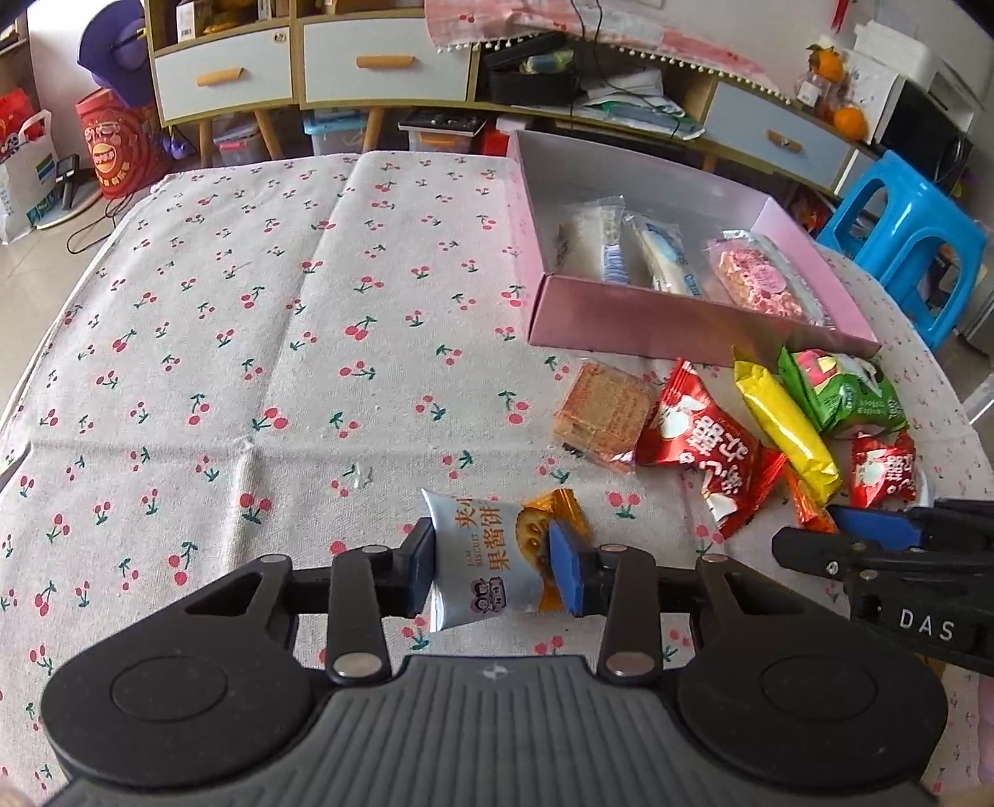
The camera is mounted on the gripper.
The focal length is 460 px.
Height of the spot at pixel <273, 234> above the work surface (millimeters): 0
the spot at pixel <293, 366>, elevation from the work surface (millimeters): 0
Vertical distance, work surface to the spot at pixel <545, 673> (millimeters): 105
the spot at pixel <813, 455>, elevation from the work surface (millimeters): 37
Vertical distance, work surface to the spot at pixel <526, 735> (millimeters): 111
